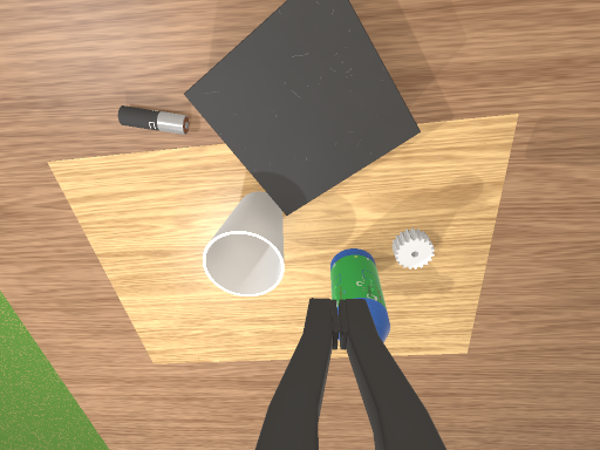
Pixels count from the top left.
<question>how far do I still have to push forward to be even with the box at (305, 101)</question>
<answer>21.6 centimeters</answer>
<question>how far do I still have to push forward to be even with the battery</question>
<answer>26.8 centimeters</answer>
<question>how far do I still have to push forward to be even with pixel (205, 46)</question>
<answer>28.8 centimeters</answer>
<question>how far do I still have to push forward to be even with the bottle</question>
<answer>20.9 centimeters</answer>
